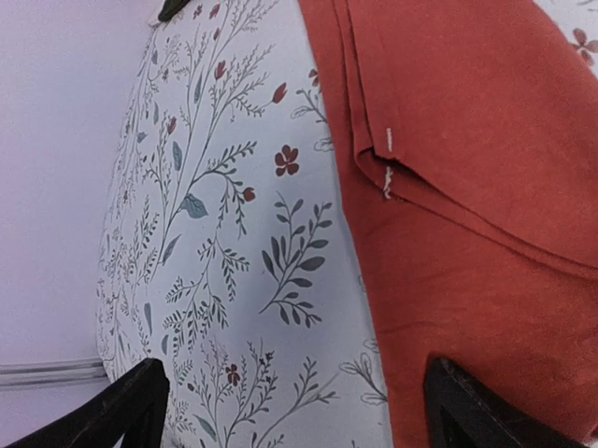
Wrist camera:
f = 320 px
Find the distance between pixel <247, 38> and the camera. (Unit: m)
~0.187 m
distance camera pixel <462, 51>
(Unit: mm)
~94 mm
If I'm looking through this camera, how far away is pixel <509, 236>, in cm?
~8.3 cm
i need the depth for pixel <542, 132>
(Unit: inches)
~3.0 in
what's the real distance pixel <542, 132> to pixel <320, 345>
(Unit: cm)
~12.0 cm
